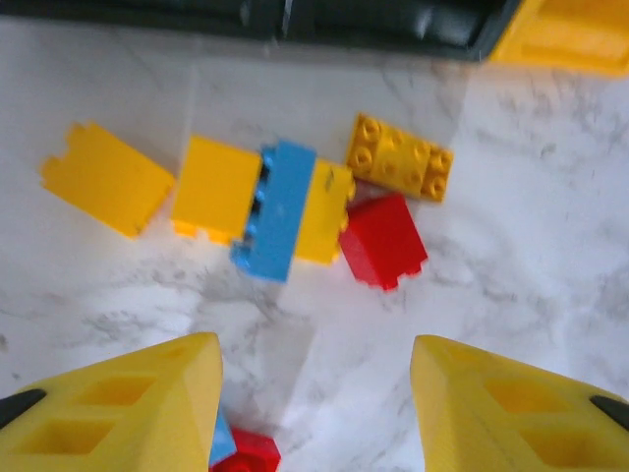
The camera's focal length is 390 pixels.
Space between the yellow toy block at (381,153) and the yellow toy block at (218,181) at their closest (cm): 4.9 centimeters
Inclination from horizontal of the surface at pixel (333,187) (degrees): 1°
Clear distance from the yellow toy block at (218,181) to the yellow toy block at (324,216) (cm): 2.4 centimeters
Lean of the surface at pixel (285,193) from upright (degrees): 89°
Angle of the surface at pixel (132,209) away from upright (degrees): 89°
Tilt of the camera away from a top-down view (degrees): 19°
